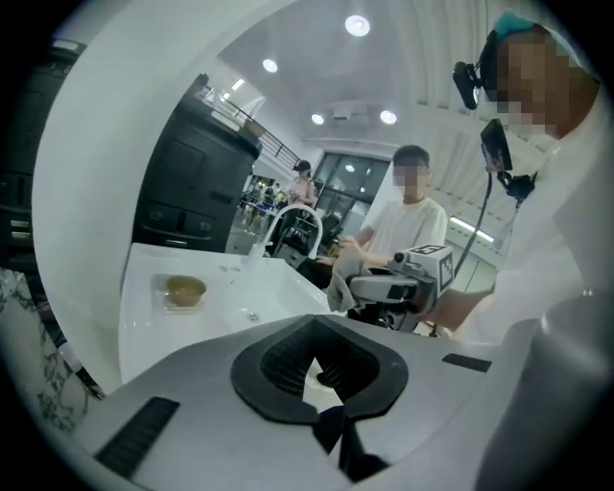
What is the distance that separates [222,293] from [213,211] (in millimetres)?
387

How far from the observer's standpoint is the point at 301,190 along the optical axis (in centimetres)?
213.0

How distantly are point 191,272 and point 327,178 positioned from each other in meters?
6.101

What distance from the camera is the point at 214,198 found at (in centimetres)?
58.6

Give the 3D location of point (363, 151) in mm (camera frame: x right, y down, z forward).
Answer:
(1892, -3391, 4600)

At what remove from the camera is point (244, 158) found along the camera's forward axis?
0.606 meters

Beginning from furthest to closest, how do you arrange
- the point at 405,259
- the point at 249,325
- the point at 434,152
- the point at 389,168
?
the point at 389,168 → the point at 434,152 → the point at 249,325 → the point at 405,259

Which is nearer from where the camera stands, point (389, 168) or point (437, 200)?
point (437, 200)

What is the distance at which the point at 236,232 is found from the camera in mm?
2528

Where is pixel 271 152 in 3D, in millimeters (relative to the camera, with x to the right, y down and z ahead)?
(-1587, -3715, 5179)

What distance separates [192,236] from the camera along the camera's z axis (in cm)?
57.1

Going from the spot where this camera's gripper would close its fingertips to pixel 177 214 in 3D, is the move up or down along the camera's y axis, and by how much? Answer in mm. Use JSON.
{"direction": "up", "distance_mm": 186}

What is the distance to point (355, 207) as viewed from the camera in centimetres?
494.6

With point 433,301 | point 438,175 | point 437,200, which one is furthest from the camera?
point 437,200

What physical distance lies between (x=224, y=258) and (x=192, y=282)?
0.188 metres

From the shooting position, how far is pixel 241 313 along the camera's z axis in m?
0.538

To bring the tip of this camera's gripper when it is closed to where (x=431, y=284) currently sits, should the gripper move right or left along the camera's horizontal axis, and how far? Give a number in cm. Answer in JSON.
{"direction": "right", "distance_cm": 15.3}

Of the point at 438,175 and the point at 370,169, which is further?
the point at 370,169

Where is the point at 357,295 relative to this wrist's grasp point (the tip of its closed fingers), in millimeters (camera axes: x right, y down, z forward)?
(49, 8, 58)

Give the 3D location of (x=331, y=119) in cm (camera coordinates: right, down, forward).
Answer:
(71.0, -434.1, 407.9)

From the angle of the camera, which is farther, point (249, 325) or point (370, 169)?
point (370, 169)

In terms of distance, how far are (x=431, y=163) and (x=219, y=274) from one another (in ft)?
9.570

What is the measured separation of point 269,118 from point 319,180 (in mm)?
3198

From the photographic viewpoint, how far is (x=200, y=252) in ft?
1.533

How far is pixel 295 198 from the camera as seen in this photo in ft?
6.851

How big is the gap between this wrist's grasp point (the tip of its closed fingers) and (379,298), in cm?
9.8

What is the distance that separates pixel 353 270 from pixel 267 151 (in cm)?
636.8
